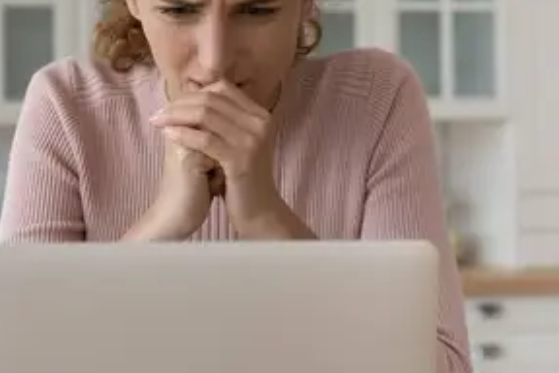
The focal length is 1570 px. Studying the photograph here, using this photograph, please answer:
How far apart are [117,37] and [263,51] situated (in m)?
0.31

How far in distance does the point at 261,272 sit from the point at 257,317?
1.3 inches

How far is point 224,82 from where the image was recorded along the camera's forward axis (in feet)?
5.88

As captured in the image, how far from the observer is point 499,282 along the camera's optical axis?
3.95 meters

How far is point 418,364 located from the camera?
1.16 meters

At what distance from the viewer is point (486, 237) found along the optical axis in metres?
4.34

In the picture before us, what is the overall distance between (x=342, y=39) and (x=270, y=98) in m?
2.20

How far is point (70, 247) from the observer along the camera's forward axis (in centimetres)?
114

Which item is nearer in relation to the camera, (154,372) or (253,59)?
(154,372)

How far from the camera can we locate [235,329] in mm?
1129

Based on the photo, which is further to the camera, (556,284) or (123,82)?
(556,284)

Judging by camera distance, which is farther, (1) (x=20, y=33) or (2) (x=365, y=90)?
(1) (x=20, y=33)

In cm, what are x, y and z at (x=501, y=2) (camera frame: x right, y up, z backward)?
(59, 49, -420)

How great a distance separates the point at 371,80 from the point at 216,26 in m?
0.31

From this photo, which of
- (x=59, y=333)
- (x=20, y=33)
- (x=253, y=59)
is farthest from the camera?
(x=20, y=33)

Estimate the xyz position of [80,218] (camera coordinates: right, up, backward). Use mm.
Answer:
(-248, -40, -1956)

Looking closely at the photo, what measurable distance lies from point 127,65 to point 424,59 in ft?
7.51

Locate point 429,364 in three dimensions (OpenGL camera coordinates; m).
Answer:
(0.11, -0.13, -1.17)

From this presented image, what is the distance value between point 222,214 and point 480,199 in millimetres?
2487

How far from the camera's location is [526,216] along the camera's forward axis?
424cm

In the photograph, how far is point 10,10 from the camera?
153 inches

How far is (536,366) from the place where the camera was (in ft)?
13.2

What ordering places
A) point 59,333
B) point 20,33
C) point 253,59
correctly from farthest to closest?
point 20,33
point 253,59
point 59,333
